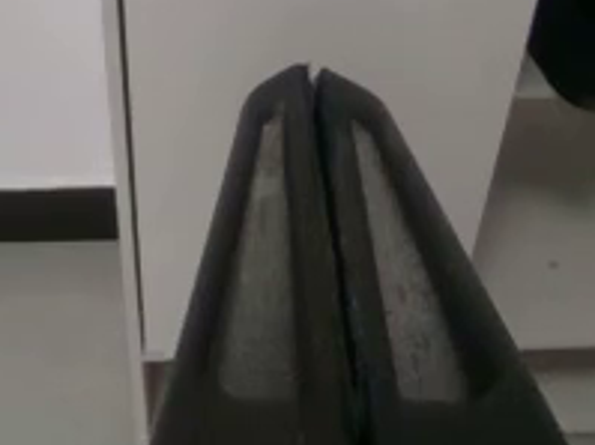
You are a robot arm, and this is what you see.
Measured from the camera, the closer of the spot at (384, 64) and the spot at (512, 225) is the spot at (384, 64).
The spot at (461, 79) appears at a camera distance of 24in.
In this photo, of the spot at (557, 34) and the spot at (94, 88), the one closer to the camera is the spot at (557, 34).
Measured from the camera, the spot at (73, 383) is 36in away.
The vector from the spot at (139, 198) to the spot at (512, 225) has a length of 16in.
